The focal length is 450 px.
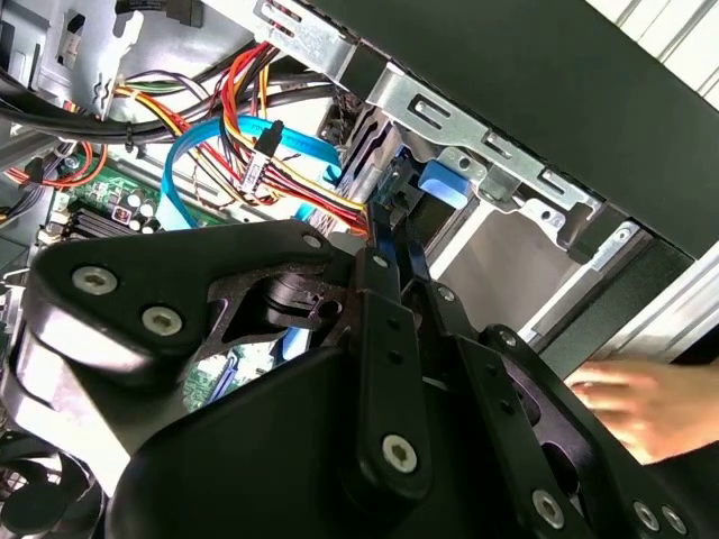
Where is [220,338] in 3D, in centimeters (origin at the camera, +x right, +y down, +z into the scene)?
(-3.1, 1.6, 10.1)

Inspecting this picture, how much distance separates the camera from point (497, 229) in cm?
25.9

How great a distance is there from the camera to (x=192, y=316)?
0.073 meters

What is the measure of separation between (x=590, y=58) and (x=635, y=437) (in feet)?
1.210

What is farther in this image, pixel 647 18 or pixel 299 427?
pixel 647 18

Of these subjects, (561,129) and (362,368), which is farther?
(561,129)

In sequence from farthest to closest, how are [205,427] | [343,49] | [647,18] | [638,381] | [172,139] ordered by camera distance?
1. [638,381]
2. [647,18]
3. [172,139]
4. [343,49]
5. [205,427]

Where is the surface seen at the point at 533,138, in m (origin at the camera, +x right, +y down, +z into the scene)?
(0.049, -0.037, 0.125)

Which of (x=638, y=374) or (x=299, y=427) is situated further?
(x=638, y=374)

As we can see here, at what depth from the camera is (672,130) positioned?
0.409 feet

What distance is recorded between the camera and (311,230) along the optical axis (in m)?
0.116

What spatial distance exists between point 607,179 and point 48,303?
141mm

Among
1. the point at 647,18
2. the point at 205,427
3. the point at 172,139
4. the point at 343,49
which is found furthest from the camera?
the point at 647,18

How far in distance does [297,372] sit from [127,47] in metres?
0.204

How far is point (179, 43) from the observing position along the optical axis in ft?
0.850

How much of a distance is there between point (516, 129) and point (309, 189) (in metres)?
0.066

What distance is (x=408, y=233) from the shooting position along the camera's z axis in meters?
0.149

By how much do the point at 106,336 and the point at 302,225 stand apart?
60mm

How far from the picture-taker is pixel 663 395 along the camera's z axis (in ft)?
1.241

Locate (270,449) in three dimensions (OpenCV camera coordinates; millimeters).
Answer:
(-13, 26, 64)

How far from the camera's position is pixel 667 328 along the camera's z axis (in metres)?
0.389

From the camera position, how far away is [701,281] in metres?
0.364

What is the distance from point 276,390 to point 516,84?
3.90 inches
